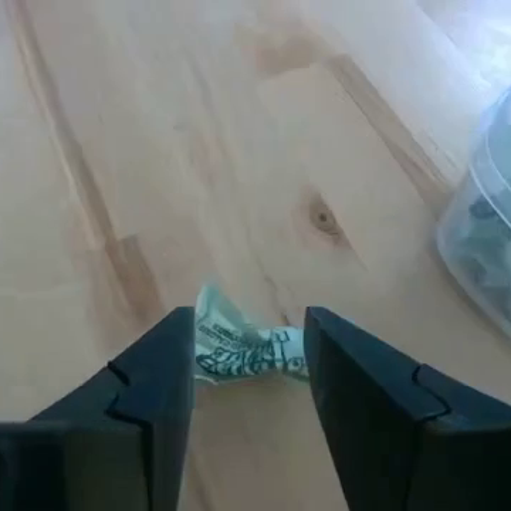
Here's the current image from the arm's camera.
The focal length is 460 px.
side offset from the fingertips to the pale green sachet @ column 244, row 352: left 0.2 cm
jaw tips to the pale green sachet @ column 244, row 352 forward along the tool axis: 1.6 cm
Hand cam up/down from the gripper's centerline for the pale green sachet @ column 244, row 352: down
